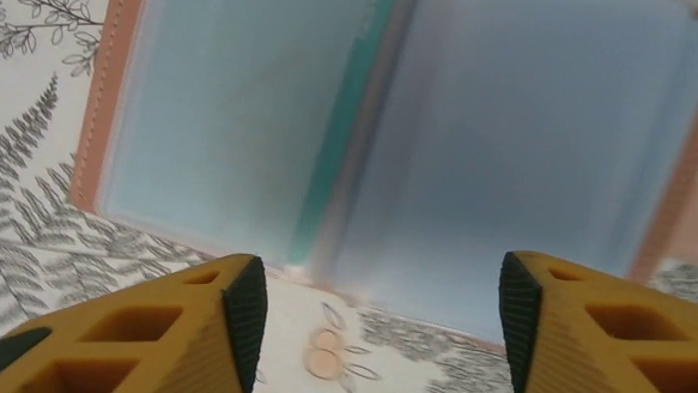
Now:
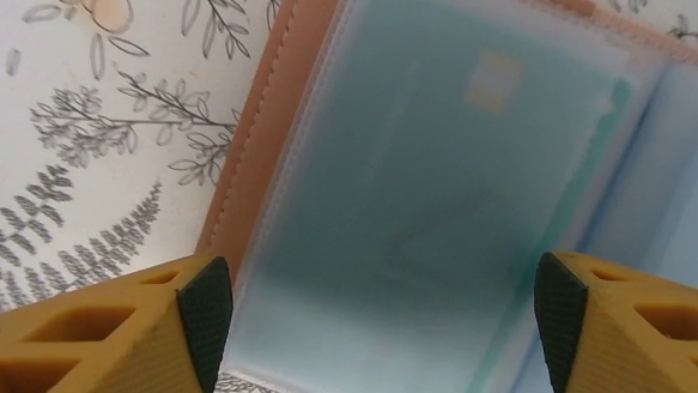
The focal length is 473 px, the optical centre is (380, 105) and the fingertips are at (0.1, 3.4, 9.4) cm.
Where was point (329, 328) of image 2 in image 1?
[183, 177]
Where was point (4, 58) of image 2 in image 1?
out of view
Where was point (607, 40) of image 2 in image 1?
out of view
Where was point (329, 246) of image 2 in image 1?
[177, 108]
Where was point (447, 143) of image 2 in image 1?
[260, 15]
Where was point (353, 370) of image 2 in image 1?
[205, 211]
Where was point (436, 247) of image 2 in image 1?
[259, 102]
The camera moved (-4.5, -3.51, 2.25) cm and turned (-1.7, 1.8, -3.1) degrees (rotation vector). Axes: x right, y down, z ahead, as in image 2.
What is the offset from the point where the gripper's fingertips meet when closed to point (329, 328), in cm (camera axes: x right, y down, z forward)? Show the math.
In image 1: (183, 177)
Lens distortion: small
Corrected for the turn = (183, 177) rotated by (1.7, -1.8, 3.1) degrees = (163, 152)
Disparity in y = 152 − 328 = -176 px
Pixels from centre = 152 − 105 = 47 px
Depth = (focal length × move down − pixels from centre × move ahead) / disparity = (473 × (-3.51) − 47 × 2.25) / (-176) = (-1660.23 − 105.75) / (-176) = -1765.98 / (-176) = 10.0 cm
Right of the camera = (x − centre x) × depth / focal length = (329 − 380) × 10.0 / 473 = -1.1 cm
Down from the camera = (y − centre y) × depth / focal length = (328 − 105) × 10.0 / 473 = 4.7 cm
From the fingertips = (right, down, depth) − fingertips = (-1.1, 4.7, 10.0) − (0.1, 3.4, 9.4) = (-1.2, 1.3, 0.6) cm
Between the fingers? maybe
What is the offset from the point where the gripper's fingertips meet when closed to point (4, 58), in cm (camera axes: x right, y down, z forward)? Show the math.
In image 1: out of view, so can't triangulate
Depth ≈ 10.3 cm
Right of the camera = (x − centre x) × depth / focal length = (4 − 380) × 10.3 / 473 = -8.2 cm
Down from the camera = (y − centre y) × depth / focal length = (58 − 105) × 10.3 / 473 = -1.0 cm
From the fingertips = (right, down, depth) − fingertips = (-8.2, -1.0, 10.3) − (0.1, 3.4, 9.4) = (-8.3, -4.4, 0.9) cm
Between the fingers? no
